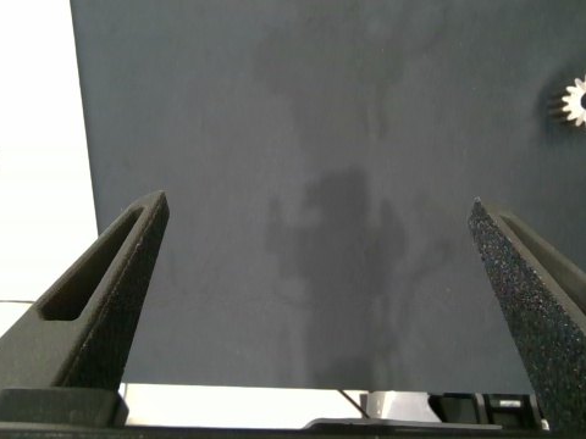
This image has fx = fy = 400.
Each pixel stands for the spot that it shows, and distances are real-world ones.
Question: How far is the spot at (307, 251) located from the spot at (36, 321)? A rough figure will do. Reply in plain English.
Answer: The spot at (307, 251) and the spot at (36, 321) sit about 33 cm from each other.

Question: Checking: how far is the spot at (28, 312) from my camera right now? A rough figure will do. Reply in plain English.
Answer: The z-distance from the camera to the spot at (28, 312) is 8 cm.

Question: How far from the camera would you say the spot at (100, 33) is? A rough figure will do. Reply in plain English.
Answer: The camera is separated from the spot at (100, 33) by 39 cm.

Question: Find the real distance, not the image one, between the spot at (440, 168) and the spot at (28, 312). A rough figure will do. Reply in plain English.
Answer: From the spot at (440, 168) to the spot at (28, 312) it is 35 cm.

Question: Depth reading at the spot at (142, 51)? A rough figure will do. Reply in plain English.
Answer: Seen from the camera, the spot at (142, 51) lies at a depth of 38 cm.

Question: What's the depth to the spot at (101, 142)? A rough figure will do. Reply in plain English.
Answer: In this image, the depth of the spot at (101, 142) is roughly 40 cm.

